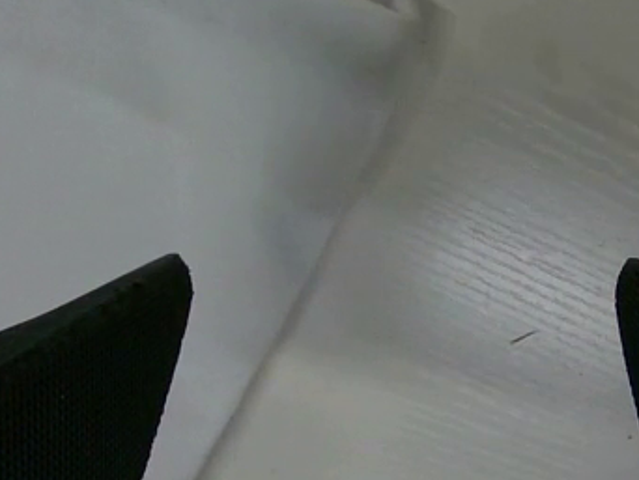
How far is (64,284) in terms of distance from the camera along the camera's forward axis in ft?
0.677

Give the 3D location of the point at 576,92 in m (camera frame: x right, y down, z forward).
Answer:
(0.058, -0.033, 0.159)

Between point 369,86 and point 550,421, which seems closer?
point 369,86

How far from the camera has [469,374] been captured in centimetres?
20.5

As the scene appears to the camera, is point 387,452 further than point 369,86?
Yes

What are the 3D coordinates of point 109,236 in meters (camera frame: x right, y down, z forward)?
(-0.053, -0.001, 0.196)

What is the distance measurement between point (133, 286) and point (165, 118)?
0.059 meters

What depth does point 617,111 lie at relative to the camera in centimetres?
15.9

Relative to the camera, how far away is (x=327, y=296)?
0.197 metres

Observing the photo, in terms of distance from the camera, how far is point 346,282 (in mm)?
194

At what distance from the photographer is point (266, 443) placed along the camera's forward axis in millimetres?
228

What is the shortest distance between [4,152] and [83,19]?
0.041 metres

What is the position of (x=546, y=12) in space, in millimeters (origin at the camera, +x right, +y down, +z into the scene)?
(49, -49, 150)

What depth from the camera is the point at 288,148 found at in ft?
0.578

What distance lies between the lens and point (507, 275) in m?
0.187

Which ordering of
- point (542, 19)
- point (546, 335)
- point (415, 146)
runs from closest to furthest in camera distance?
point (542, 19), point (415, 146), point (546, 335)

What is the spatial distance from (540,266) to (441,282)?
0.026 meters

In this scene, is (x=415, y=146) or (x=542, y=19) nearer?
(x=542, y=19)

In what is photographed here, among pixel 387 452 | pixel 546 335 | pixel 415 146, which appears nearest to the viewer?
pixel 415 146

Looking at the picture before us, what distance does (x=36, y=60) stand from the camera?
0.570 feet

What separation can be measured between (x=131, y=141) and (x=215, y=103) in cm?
2.3

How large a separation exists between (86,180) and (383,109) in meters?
0.076

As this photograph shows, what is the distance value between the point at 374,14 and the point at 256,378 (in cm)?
10.9
